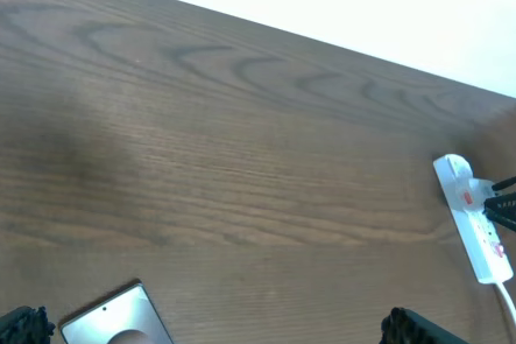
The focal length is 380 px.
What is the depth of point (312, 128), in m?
0.535
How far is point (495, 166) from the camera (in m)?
0.717
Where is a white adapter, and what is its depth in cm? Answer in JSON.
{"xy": [467, 190], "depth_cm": 56.0}
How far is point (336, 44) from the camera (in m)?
0.648
